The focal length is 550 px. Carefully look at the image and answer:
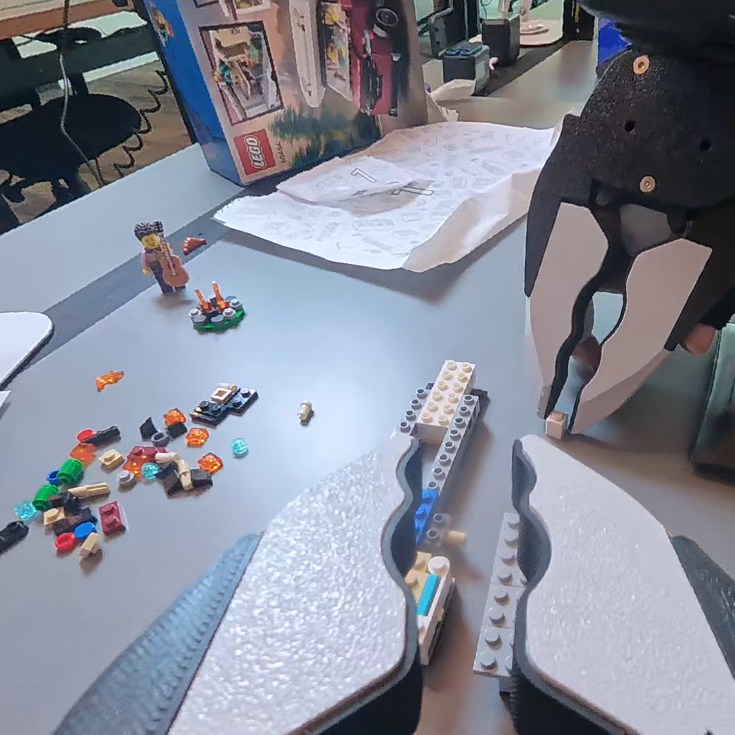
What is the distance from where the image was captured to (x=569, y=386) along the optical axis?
274 millimetres

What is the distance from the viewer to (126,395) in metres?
0.337

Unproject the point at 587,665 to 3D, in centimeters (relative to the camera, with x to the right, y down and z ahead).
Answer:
(2.8, 3.9, 6.1)

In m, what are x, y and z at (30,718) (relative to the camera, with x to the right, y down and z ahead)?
(-0.113, 0.121, 0.190)

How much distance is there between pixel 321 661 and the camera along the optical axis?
68 mm

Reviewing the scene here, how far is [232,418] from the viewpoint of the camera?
0.996 ft

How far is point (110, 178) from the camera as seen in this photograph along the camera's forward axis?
2395 mm

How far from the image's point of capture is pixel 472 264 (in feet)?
1.299

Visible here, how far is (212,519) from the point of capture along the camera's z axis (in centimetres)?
24.9

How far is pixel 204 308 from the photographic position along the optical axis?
1.258 feet

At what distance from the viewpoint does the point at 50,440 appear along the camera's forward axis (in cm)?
31.6
